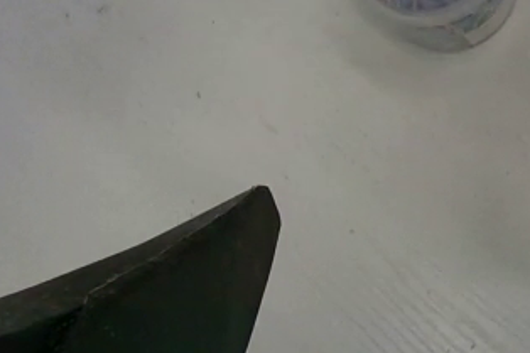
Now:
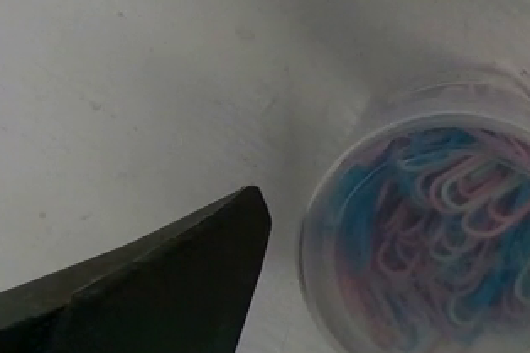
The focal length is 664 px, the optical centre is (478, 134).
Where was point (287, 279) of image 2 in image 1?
[346, 54]
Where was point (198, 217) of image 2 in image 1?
on the gripper
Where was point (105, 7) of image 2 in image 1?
out of view
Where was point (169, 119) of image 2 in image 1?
out of view
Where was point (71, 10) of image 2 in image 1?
out of view
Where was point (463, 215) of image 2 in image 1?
out of view
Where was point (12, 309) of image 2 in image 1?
on the gripper
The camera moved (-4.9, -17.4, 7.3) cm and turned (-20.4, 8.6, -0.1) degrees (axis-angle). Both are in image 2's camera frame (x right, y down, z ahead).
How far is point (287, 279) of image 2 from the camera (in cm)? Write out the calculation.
Match in image 1: (346, 54)
Lens distortion: small
With the camera's turn undone = (346, 54) rotated by (20.4, -8.6, 0.1) degrees = (215, -220)
Disparity in y = -220 - 279 = -499 px
Pixels from centre = -220 - 134 = -354 px
Depth = (focal length · move down - pixels from centre · move ahead) / disparity = (664 · (-17.4) - (-354) · 7.3) / (-499) = (-11553.6 - (-2584.2)) / (-499) = -8969.4 / (-499) = 18.0 cm
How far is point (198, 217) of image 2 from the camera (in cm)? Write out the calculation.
Match in image 1: it moves with the camera, so can't triangulate
Depth ≈ 12.5 cm
